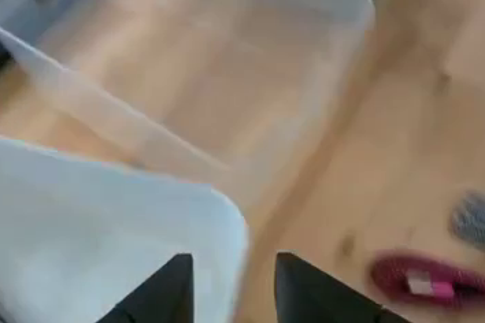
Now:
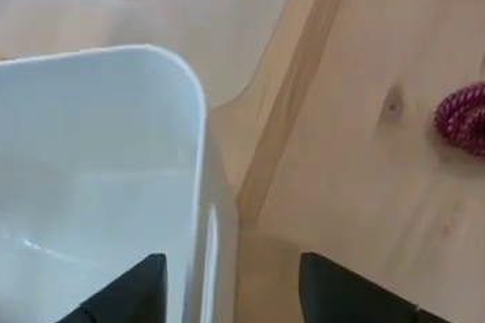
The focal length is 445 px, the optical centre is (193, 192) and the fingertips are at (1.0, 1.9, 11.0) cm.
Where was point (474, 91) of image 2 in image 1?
[398, 255]
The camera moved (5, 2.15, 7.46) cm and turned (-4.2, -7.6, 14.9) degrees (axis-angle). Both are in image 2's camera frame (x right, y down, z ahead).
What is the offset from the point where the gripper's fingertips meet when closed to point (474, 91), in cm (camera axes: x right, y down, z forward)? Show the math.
Same point in image 1: (398, 255)
Lens distortion: small
With the camera's turn undone = (398, 255) rotated by (4.2, 7.6, -14.9) degrees = (479, 159)
Disparity in y = 159 - 91 = 68 px
Pixels from centre = 159 - 192 = -33 px
Depth = (focal length · move down - pixels from centre · move ahead) / disparity = (445 · 2.15 - (-33) · 7.46) / 68 = (956.75 - (-246.18)) / 68 = 1202.93 / 68 = 17.7 cm
Right of the camera ≈ 11.4 cm
Down from the camera ≈ -4.1 cm
Offset = (right, down, depth) - fingertips = (11.4, -4.1, 17.7) - (1.0, 1.9, 11.0) = (10.4, -6.0, 6.7) cm
Would the fingertips close on that exact spot? no
